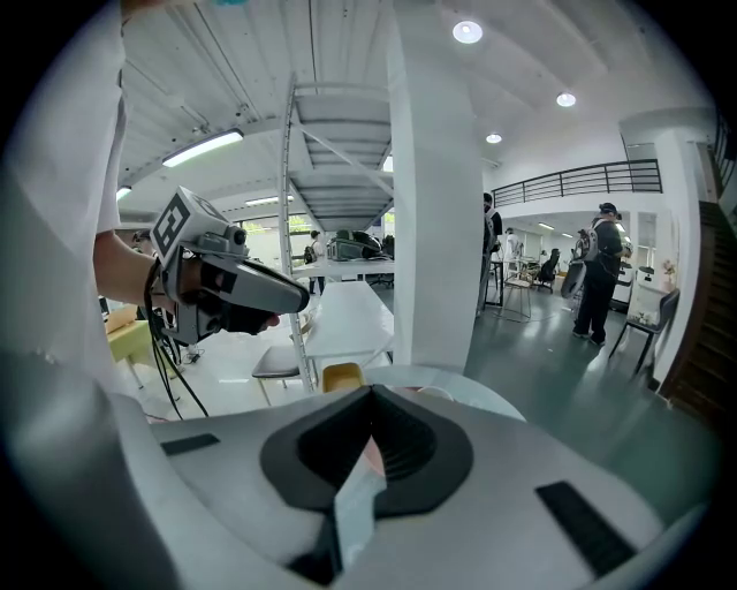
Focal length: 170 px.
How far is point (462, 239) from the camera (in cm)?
49.7
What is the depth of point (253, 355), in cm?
177.3
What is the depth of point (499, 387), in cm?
103.9
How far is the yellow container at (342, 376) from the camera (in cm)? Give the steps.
Physical size: about 12.8 cm
Edges: (320, 380), (362, 374)
Apparent size = sqrt((362 - 320)^2 + (380 - 374)^2) = 42 px
Depth = focal length * physical size / apparent size = 170 * 12.8 / 42 = 51.8 cm
